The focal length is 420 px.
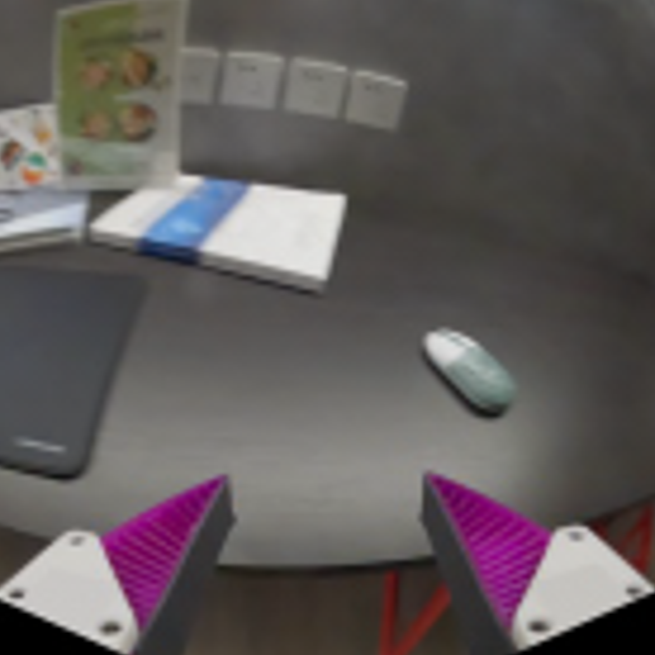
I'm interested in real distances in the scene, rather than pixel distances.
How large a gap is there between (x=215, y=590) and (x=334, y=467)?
1.05 m

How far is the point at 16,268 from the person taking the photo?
1.352ft

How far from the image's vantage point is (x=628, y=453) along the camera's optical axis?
0.39 metres

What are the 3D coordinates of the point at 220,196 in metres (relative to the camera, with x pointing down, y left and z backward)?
(-0.206, 0.168, -0.621)

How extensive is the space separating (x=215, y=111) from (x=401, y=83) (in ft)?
1.09

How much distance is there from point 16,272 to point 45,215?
0.15 meters

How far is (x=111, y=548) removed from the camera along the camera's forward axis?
3.72 inches

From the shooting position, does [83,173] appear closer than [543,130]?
Yes

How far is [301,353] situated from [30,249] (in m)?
0.41

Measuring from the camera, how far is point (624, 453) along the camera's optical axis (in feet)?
1.29

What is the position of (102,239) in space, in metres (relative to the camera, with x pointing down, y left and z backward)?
(-0.120, 0.308, -0.501)

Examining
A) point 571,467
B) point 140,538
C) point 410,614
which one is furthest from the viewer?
point 410,614

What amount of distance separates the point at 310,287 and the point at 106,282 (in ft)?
0.81

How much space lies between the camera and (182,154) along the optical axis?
2.255 ft

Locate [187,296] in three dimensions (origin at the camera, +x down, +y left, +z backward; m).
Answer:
(-0.035, 0.159, -0.454)

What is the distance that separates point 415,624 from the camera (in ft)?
2.46

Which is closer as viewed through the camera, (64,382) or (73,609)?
(73,609)

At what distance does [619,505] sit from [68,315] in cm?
62.1

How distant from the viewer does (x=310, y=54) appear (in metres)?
0.60

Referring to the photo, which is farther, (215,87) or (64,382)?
(215,87)

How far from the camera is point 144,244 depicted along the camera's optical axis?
1.629ft

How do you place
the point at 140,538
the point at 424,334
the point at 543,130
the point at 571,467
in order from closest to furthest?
the point at 140,538
the point at 571,467
the point at 424,334
the point at 543,130

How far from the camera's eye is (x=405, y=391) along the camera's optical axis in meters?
0.41
